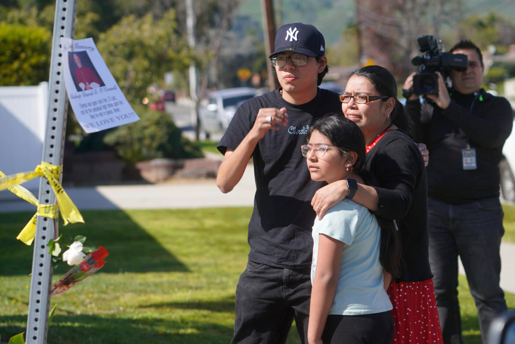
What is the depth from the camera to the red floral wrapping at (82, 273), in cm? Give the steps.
Edges: (51, 295), (106, 250)
Real span across the view ≈ 27.5 cm
Span in pixels = √((106 − 51)² + (295 − 250)²) = 71 px
Focal length ≈ 1160 px
Distance from the camera = focal length × real span / span in pixels = 1160 × 27.5 / 71 = 449.3 cm
